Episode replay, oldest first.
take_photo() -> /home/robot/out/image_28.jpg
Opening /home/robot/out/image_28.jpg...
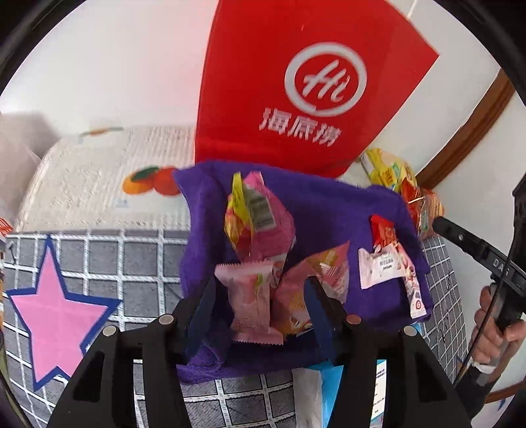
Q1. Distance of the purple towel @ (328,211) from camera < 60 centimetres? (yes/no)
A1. yes

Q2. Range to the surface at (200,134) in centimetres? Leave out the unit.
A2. 20.0

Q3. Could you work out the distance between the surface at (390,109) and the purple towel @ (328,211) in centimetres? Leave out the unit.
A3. 16.4

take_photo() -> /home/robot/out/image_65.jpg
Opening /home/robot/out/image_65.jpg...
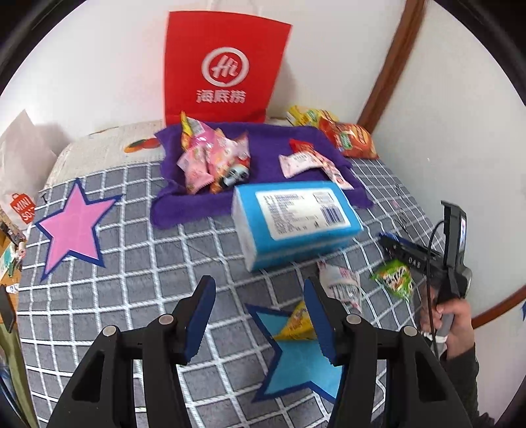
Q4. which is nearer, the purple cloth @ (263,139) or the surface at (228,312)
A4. surface at (228,312)

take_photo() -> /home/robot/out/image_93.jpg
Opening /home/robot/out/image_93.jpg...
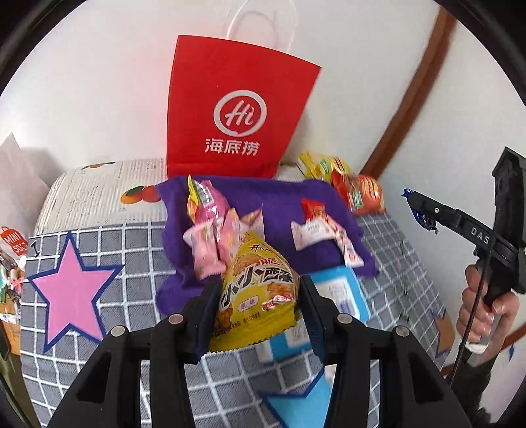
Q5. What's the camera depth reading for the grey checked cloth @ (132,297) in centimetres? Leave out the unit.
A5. 21.5

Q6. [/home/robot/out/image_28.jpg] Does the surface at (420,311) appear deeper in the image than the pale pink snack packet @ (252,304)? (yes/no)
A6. yes

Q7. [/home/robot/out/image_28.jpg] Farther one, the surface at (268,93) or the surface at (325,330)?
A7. surface at (268,93)

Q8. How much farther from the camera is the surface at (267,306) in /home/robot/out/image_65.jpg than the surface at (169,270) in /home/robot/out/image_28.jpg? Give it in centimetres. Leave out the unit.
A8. 4.2

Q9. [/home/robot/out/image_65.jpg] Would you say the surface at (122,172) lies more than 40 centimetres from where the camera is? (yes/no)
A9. no

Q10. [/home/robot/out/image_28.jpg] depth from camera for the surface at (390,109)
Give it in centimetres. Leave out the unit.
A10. 17.4

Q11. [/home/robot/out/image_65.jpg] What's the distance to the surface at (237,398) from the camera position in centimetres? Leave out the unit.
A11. 14.9

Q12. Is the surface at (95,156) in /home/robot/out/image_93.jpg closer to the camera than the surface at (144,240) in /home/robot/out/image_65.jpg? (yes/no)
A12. no

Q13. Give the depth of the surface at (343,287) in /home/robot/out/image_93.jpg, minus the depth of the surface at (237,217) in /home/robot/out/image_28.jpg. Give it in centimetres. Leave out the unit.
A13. 8.9

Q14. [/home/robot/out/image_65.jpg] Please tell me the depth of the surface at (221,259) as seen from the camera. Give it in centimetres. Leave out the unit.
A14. 24.2

